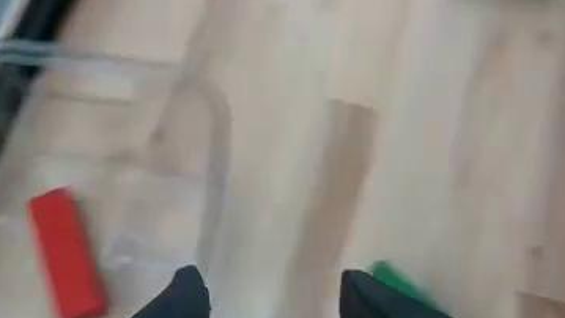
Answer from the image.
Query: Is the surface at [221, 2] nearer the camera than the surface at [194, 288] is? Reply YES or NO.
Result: NO.
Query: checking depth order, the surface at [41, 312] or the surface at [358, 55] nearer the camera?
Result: surface at [41, 312]
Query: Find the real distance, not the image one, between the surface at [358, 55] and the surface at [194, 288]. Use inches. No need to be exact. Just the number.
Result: 11
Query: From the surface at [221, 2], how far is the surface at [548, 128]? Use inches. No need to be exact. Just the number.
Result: 9
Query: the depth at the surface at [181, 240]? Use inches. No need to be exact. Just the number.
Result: 12
